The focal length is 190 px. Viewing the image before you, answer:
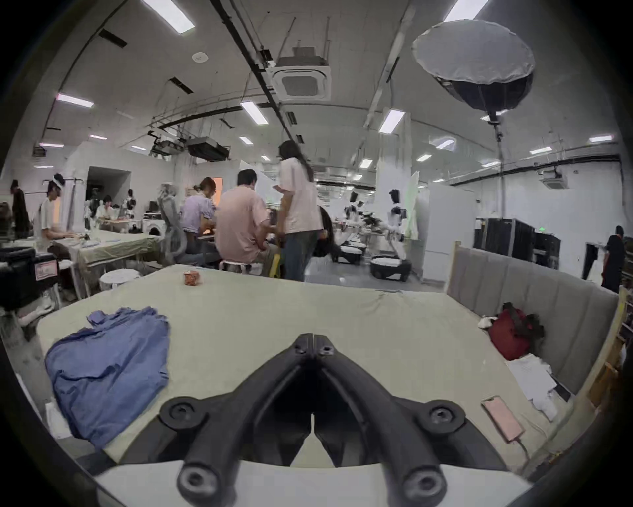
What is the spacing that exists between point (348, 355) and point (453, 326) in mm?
515

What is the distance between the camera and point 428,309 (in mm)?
777

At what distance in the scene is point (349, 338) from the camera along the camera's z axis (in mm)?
573

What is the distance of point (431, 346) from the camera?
522 mm

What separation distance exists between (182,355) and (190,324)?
158mm

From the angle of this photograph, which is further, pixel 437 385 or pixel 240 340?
pixel 240 340

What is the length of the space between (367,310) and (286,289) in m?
0.396

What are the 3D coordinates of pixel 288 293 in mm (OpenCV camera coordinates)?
(-131, 185, 867)

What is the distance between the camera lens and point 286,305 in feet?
2.472

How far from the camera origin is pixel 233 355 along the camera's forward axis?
1.409 ft

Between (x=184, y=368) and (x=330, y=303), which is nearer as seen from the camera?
(x=184, y=368)

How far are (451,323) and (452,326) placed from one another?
29mm

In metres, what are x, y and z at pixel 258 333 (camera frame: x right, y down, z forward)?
(-0.185, 0.255, 0.548)

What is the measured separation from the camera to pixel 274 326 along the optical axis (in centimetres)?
60.2

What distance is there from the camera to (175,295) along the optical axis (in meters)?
0.676

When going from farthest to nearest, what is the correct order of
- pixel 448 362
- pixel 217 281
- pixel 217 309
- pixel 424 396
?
pixel 217 281, pixel 217 309, pixel 448 362, pixel 424 396

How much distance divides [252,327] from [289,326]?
130 mm

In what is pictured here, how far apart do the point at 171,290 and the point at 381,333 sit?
0.943 meters

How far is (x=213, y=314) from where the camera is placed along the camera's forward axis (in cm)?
60.3

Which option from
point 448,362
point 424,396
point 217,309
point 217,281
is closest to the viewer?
point 424,396

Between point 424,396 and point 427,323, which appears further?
point 427,323

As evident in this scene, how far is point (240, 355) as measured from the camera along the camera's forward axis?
438 mm

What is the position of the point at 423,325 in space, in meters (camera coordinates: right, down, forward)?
(0.440, 0.292, 0.653)
